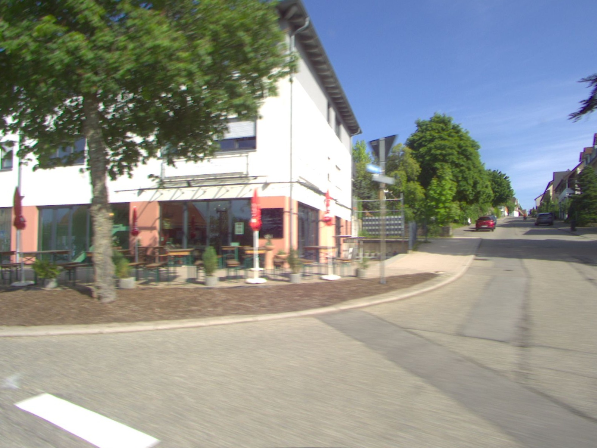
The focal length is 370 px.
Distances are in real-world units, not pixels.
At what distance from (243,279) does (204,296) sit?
1.88m

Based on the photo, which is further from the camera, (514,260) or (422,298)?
(514,260)

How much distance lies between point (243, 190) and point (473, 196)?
93.1 feet

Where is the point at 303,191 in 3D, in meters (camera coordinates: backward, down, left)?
(-14.82, -1.27, -0.19)

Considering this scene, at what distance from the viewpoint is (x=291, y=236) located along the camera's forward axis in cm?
1310

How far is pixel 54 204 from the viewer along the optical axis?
16.3 m

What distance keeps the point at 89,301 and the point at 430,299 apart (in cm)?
661

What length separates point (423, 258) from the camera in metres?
14.4

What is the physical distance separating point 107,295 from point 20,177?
45.2ft

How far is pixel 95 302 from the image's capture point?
22.4 feet

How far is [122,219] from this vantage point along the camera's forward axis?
22.2 meters

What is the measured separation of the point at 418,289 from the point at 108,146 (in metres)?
7.27

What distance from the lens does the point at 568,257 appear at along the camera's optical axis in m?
13.9

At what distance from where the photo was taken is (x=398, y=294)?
7834 millimetres

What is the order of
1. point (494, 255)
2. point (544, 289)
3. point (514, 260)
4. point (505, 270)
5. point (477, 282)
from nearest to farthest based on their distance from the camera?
point (544, 289)
point (477, 282)
point (505, 270)
point (514, 260)
point (494, 255)

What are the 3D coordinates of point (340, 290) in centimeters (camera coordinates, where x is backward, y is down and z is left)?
(-798, 140, -92)

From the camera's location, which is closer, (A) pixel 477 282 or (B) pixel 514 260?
(A) pixel 477 282

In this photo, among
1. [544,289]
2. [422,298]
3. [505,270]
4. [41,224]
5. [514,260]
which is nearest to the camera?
[422,298]

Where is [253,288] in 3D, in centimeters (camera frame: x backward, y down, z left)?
(-815, 138, 98)

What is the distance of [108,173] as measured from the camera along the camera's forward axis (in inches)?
283

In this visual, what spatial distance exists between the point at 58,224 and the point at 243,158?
9.18m

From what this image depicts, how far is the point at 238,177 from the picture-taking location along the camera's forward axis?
1351 centimetres

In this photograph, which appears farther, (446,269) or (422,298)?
(446,269)
